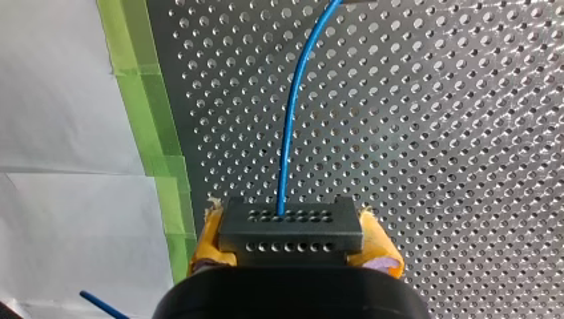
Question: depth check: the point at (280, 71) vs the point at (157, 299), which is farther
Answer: The point at (157, 299).

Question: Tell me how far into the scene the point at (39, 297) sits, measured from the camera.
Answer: 0.627m.

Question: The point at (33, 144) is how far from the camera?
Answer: 0.477m.

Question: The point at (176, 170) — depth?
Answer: 0.466m.

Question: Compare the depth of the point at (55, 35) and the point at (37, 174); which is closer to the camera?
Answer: The point at (55, 35).

